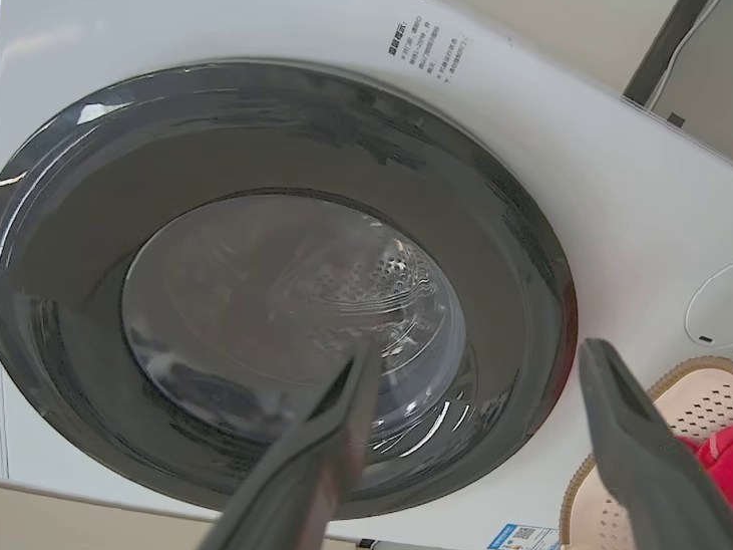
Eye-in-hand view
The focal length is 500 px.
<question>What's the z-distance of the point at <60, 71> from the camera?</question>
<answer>Somewhere near 0.395 m.</answer>
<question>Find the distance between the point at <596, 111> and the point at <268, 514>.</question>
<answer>About 0.398 m, straight-line.</answer>
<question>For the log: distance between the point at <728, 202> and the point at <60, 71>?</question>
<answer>Straight line: 0.548 m.</answer>
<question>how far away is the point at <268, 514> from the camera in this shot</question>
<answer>The point at <268, 514> sits about 0.073 m away.</answer>
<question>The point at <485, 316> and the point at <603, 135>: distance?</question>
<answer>Around 0.189 m, point to point.</answer>
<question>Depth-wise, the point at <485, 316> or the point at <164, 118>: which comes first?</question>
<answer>The closer one is the point at <164, 118>.</answer>
